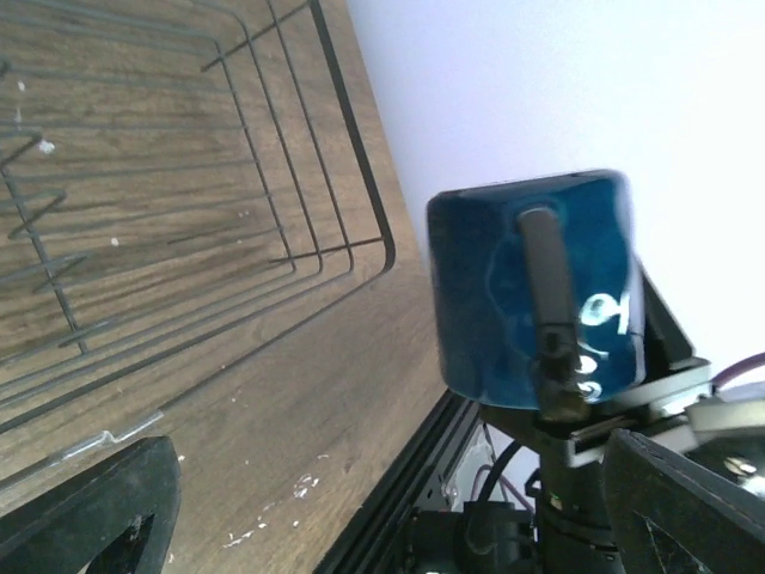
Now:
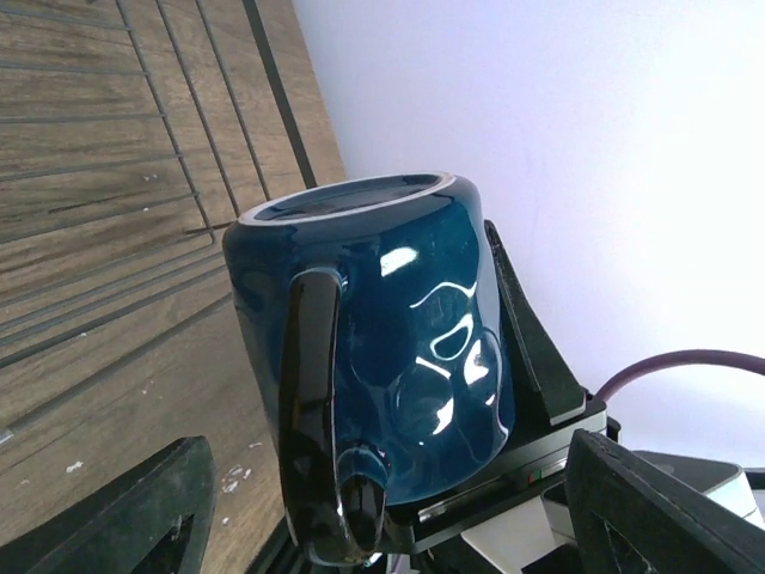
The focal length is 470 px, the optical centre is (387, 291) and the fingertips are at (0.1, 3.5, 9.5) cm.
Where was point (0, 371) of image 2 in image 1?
[130, 375]
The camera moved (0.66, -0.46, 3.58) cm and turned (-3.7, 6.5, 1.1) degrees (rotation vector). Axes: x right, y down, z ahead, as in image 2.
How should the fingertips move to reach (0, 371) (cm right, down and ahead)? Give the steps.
Same point in image 1: (130, 375)
Lens distortion: small
Without the rotation = (130, 375) rotated by (3.7, -6.5, -1.1) degrees = (61, 355)
Shift in x = 61 - 0 = 61 px
Pixels from centre = 61 - 387 = -326 px
Depth = (focal length * move right - pixels from centre * move ahead) / shift = (470 * 0.66 - (-326) * 3.58) / 61 = (310.2 - (-1167.08)) / 61 = 1477.28 / 61 = 24.2 cm
Right of the camera ≈ -20.2 cm
Down from the camera ≈ 4.2 cm
Offset = (right, down, depth) - fingertips = (-20.2, 4.2, 24.2) - (0.1, 3.5, 9.5) = (-20.3, 0.7, 14.7) cm
Between the fingers? no
